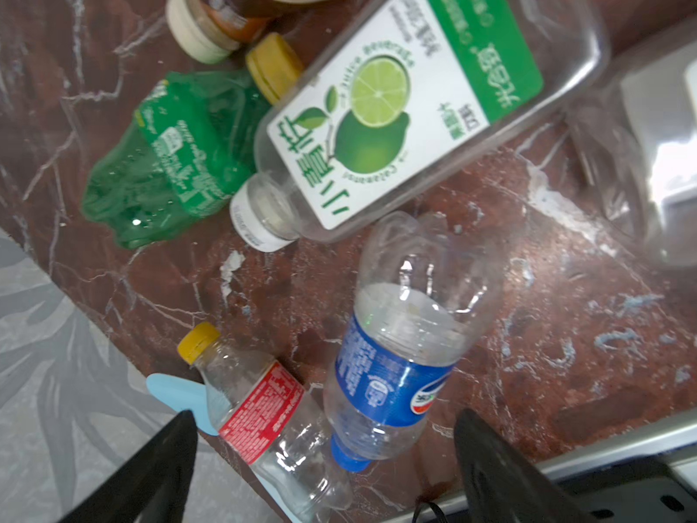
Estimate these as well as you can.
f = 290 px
From the camera's point of view, which is nearer: the red-labelled bottle at (263,412) or the blue-labelled bottle at (390,385)?
Answer:
It looks like the blue-labelled bottle is nearer.
Checking: how far is the spot at pixel (228,45) from my camera right now?
Answer:
14.4cm or so.
Please compare the spot at pixel (296,258) and the spot at pixel (99,321) and say which is nearer to the camera.
Answer:
The spot at pixel (296,258) is the nearer one.
How far is the spot at pixel (167,436) from me, looking through this camera?
Answer:
I'd estimate 7.7cm.
What distance separates the spot at pixel (204,423) from the camera?
Answer:
I'd estimate 30.2cm.
What's the camera depth reading for the spot at pixel (93,84)?
Answer:
Estimated at 20.6cm.
At what distance from the camera does the spot at pixel (183,289) appear?
Answer:
Around 25.3cm.
